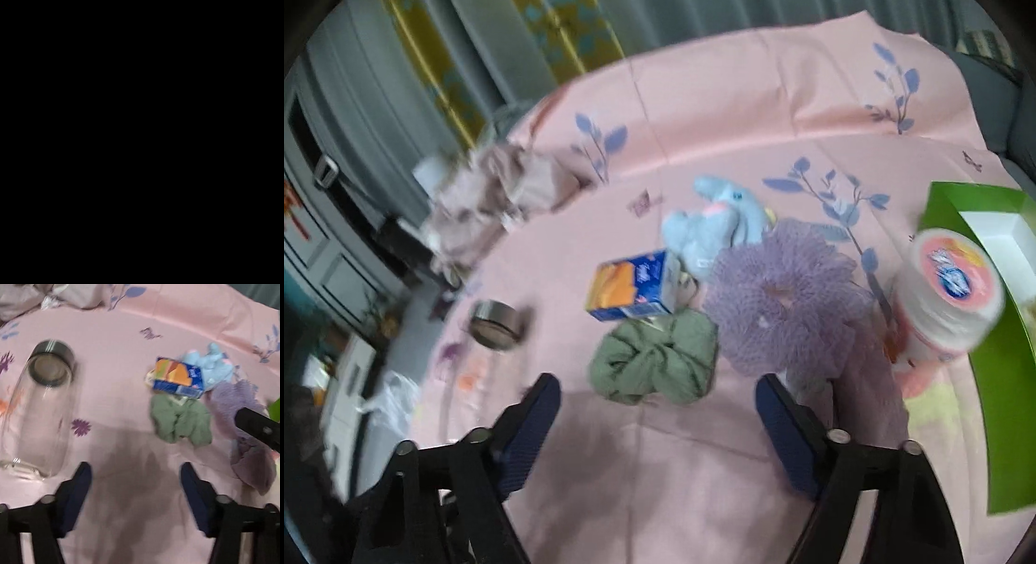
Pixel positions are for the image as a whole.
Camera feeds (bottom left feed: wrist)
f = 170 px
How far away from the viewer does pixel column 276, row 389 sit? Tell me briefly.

45.5 cm.

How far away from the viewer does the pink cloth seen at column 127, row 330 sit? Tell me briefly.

35.7 cm.

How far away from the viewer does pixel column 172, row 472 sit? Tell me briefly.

21.0 cm.

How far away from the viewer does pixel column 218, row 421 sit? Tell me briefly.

28.1 cm.

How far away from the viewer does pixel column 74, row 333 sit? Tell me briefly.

30.1 cm.

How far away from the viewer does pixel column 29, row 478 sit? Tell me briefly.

15.1 cm.

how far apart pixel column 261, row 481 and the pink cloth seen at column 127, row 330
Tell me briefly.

The distance is about 39.8 cm.

